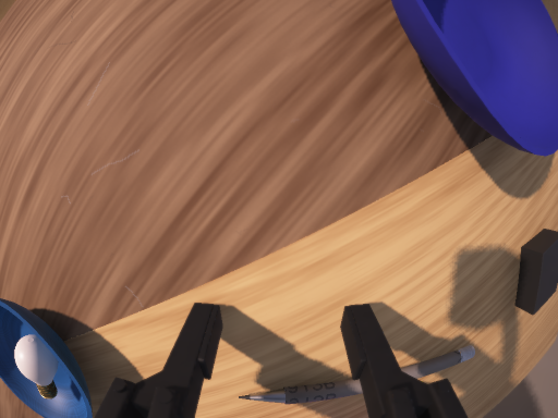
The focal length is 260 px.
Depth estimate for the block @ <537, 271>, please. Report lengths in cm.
10.5 cm.
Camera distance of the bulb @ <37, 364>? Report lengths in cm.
6.7 cm.
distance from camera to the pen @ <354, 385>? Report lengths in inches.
4.2 in.
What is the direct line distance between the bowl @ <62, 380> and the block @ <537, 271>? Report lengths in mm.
305 mm.
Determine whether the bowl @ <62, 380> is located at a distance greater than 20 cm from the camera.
No.
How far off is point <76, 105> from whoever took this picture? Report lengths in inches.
3.2 in.
